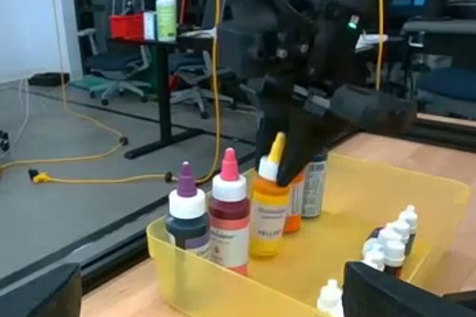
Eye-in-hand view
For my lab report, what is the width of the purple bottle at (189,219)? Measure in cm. Best guess: 2.7 cm.
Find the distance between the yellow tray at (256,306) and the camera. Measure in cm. 30.2 cm, roughly.
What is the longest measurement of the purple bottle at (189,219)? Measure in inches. I make the purple bottle at (189,219) about 2.7 in.
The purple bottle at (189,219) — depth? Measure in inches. The camera is 13.2 in from the purple bottle at (189,219).
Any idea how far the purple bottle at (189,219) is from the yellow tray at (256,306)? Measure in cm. approx 8.1 cm
